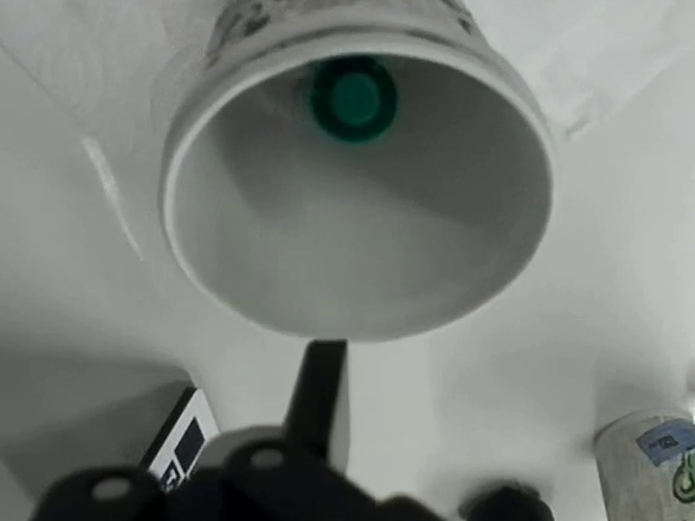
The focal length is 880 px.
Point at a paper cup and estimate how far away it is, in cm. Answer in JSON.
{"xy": [357, 171], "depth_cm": 25.7}
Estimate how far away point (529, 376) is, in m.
0.445
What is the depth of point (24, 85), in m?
0.294
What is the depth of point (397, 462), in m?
0.482
